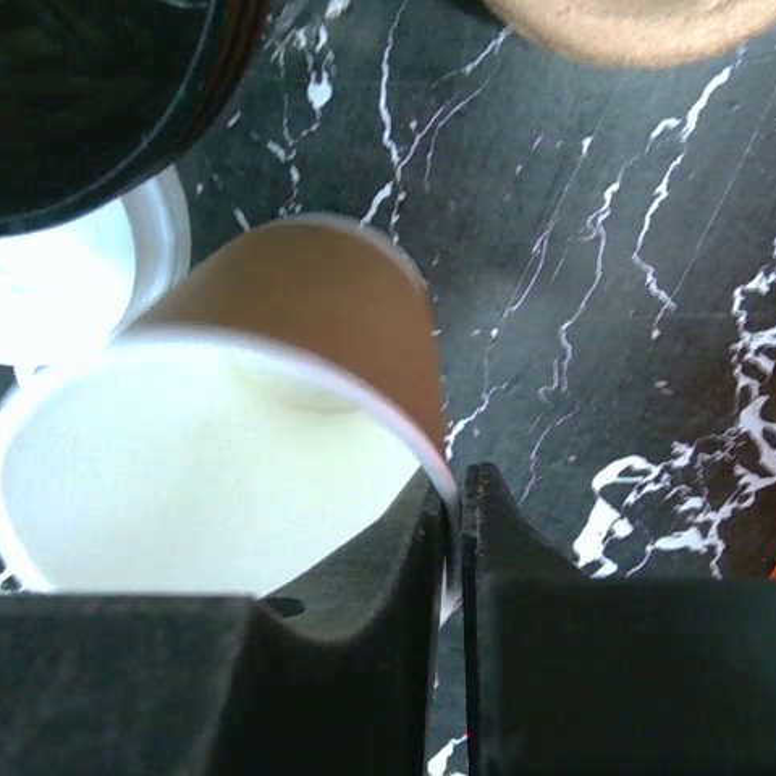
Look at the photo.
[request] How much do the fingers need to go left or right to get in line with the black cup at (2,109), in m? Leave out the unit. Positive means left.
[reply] 0.066
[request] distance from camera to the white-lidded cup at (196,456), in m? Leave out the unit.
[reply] 0.150
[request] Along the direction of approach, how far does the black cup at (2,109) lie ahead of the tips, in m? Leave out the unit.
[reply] 0.019
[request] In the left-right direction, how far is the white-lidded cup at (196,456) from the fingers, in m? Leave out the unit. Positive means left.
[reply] 0.056
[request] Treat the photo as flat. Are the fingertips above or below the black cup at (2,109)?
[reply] below
